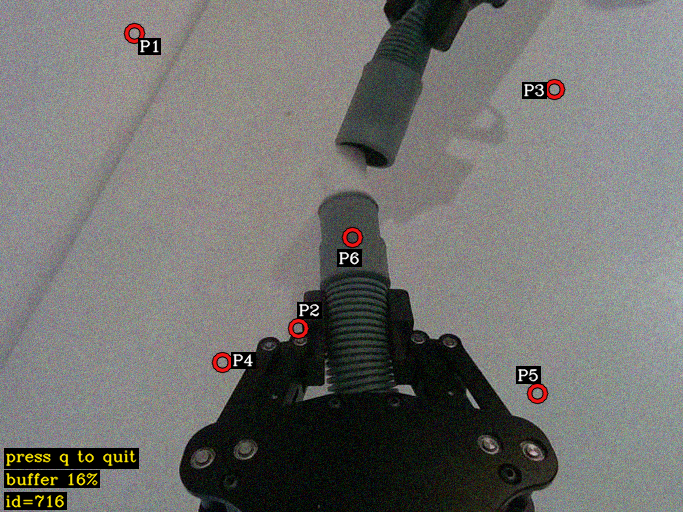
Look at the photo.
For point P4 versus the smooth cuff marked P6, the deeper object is point P4.
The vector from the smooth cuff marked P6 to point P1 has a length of 0.43 m.
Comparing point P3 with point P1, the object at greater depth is point P1.
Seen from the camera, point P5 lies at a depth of 0.21 m.
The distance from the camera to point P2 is 0.26 m.
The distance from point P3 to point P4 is 0.29 m.
